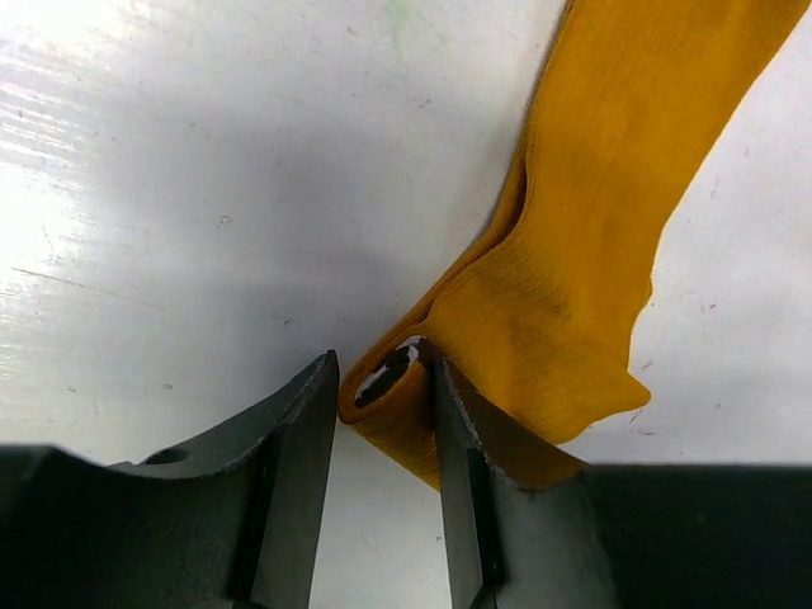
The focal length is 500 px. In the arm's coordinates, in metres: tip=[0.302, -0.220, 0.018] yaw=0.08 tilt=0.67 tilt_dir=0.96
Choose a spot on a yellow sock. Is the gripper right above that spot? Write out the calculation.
Yellow sock: at (534, 311)
Going straight down, the gripper lands at: (376, 358)
Offset right in the image ≈ 0.059 m
Offset up in the image ≈ 0.007 m
Image right, in the arm's axes = (cos(yaw), sin(yaw)) = (cos(0.08), sin(0.08)) = (0.997, 0.080)
Image up, in the arm's axes = (-sin(yaw), cos(yaw)) = (-0.080, 0.997)
Move = offset right · image right + offset up · image up = 0.059 · (0.997, 0.080) + 0.007 · (-0.080, 0.997) = (0.058, 0.012) m
Target = tip + move = (0.302, -0.220) + (0.058, 0.012) = (0.360, -0.208) m
Distance to move = √(0.058² + 0.012²) = 0.059 m
Lined up (within 0.02 m)? 0.059 ≥ 0.02, so no
